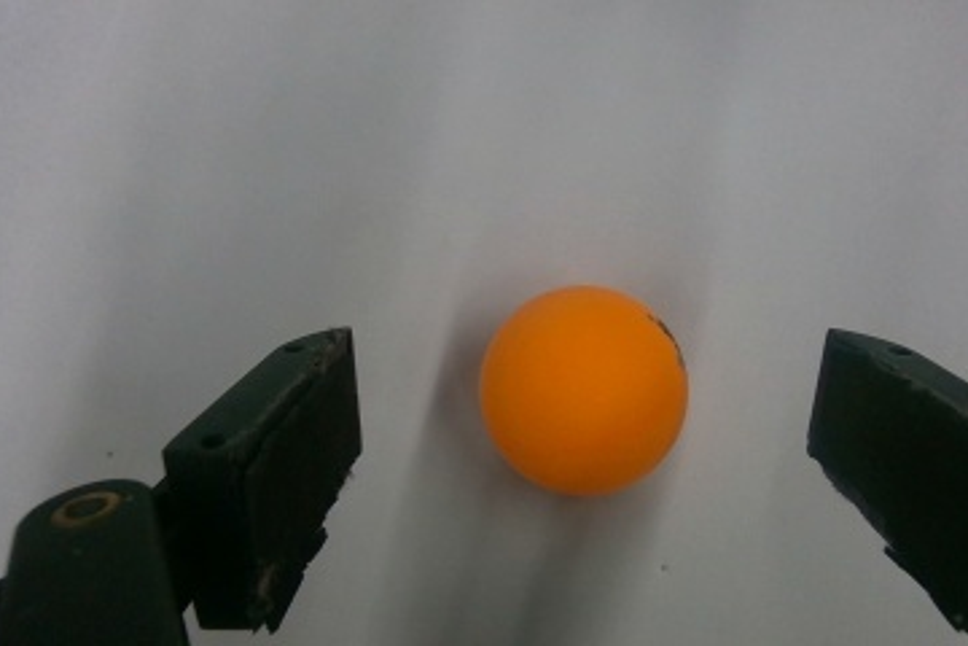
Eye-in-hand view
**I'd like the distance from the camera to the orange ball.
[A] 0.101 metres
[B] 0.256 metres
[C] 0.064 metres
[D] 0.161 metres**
[A] 0.101 metres

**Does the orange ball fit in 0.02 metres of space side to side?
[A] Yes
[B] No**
[B] No

